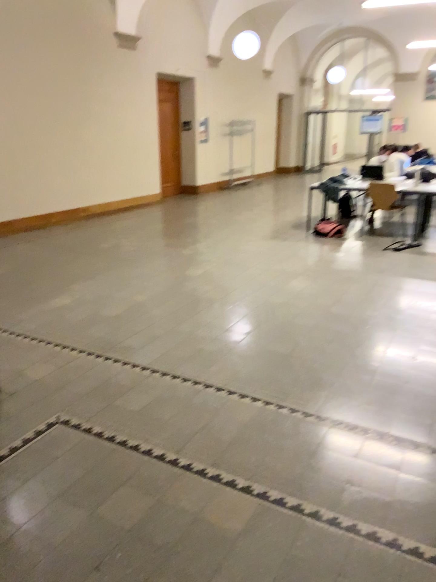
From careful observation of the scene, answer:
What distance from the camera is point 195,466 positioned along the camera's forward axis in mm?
2354

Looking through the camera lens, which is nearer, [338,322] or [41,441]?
[41,441]

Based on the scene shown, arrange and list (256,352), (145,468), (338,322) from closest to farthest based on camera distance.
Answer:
(145,468), (256,352), (338,322)

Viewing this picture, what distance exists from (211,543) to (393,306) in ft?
10.5

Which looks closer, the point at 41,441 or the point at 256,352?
the point at 41,441

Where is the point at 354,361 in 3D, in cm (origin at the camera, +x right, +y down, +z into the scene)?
(99, 55, 346)

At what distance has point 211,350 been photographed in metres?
3.62

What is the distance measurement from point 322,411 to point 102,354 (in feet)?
5.38

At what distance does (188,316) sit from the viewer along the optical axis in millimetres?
4281

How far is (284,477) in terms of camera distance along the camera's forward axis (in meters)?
2.28

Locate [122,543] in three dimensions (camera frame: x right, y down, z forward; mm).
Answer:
(-375, 1026, 1912)

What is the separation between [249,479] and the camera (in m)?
2.27

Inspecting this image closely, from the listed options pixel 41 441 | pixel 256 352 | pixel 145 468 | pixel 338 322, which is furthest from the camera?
pixel 338 322

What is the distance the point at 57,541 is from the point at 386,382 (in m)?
2.19

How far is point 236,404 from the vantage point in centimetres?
290

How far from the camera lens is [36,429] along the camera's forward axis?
104 inches

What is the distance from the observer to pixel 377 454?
2453 mm

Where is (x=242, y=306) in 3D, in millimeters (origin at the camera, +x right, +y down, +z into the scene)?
(242, 209, 4508)

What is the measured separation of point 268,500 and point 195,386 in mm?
1078

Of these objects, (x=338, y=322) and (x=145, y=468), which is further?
(x=338, y=322)

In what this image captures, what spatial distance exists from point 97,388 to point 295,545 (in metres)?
1.62

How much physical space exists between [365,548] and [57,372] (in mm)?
2214

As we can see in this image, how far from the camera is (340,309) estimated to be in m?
4.48
